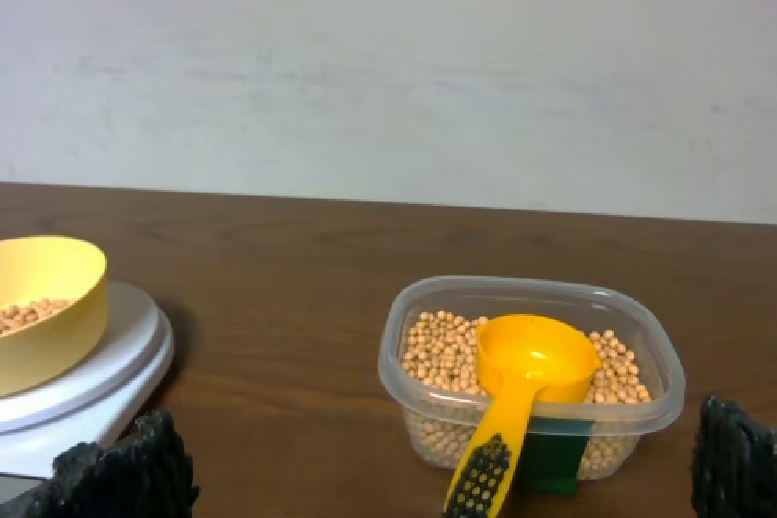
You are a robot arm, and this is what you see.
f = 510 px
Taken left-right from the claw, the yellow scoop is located 60 mm to the right.
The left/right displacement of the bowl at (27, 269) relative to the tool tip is 267 mm to the left.
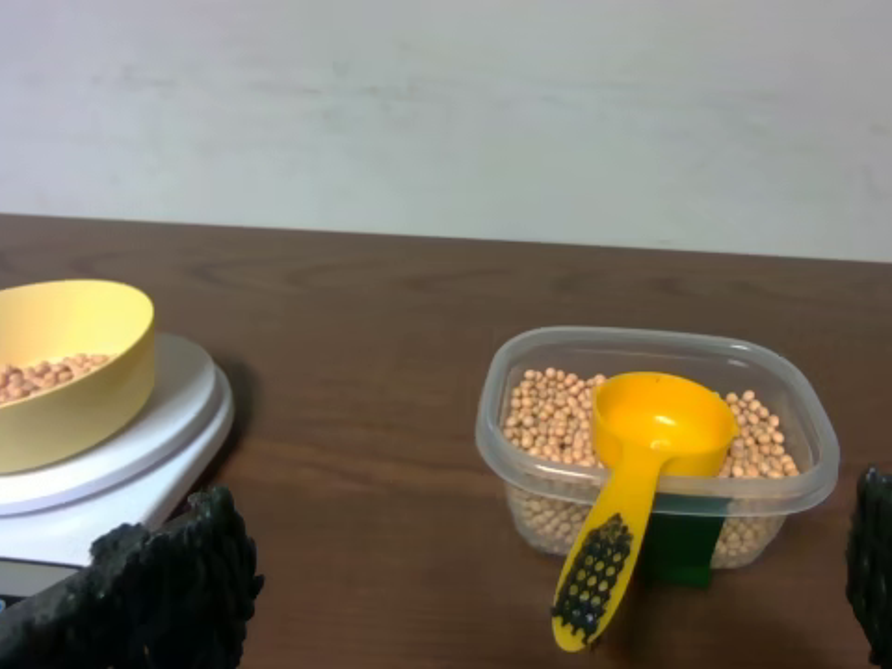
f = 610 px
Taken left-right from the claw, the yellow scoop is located 61 mm to the right.
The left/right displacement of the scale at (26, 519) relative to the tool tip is 231 mm to the left.
